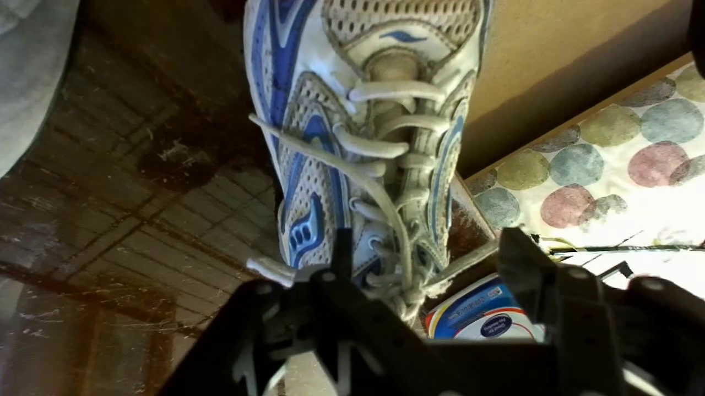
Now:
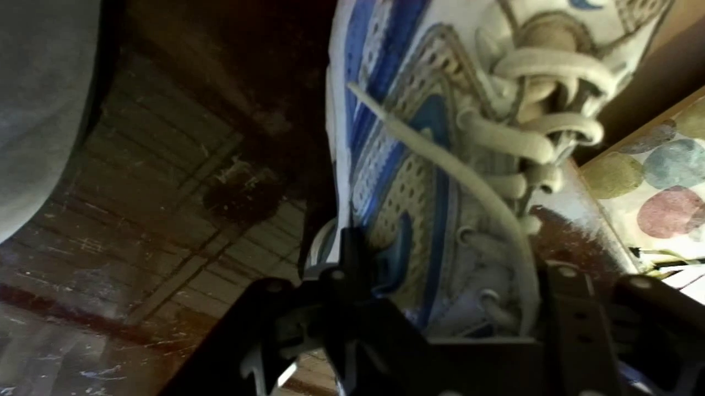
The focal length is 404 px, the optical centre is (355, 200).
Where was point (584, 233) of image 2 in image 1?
[462, 220]
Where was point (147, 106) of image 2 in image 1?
[103, 95]
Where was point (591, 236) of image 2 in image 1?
[467, 223]
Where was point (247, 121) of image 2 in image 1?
[187, 114]
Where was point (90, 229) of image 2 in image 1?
[42, 190]
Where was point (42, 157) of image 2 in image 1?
[17, 134]
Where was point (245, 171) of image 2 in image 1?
[184, 153]
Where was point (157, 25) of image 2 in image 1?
[117, 34]
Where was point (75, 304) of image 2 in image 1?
[21, 253]
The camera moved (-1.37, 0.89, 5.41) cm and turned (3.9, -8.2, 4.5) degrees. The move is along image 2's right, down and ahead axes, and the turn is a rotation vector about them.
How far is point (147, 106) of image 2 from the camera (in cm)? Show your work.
In image 1: (103, 95)
Lens distortion: small
Without the rotation = (103, 95) rotated by (-3.9, 8.2, -4.5) degrees = (174, 147)
Shift in y = 147 - 106 = 41 px
Pixels from centre = 147 - 200 = -53 px
Depth = (focal length · move down - pixels from centre · move ahead) / shift = (404 · 0.89 - (-53) · 5.41) / 41 = (359.56 - (-286.73)) / 41 = 646.29 / 41 = 15.8 cm
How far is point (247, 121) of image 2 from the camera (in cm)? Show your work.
In image 1: (187, 114)
Lens distortion: small
Without the rotation = (187, 114) rotated by (-3.9, 8.2, -4.5) degrees = (248, 156)
Shift in y = 156 - 121 = 35 px
Pixels from centre = 156 - 200 = -44 px
Depth = (focal length · move down - pixels from centre · move ahead) / shift = (404 · 0.89 - (-44) · 5.41) / 35 = (359.56 - (-238.04)) / 35 = 597.6 / 35 = 17.1 cm
